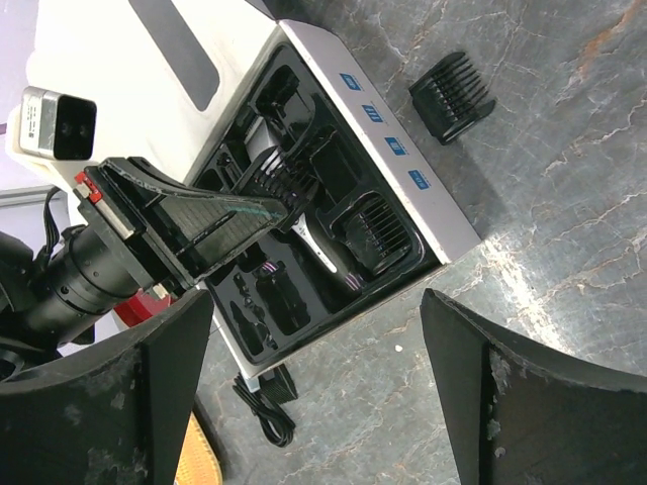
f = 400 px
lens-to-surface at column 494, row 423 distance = 3.5in
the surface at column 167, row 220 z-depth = 10.5in
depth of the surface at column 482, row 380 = 3.7in
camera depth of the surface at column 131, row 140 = 17.4in
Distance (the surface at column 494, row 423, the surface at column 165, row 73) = 15.7in
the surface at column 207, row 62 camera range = 13.2in
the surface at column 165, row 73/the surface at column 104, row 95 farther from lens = the surface at column 104, row 95
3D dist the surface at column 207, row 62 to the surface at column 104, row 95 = 7.7in
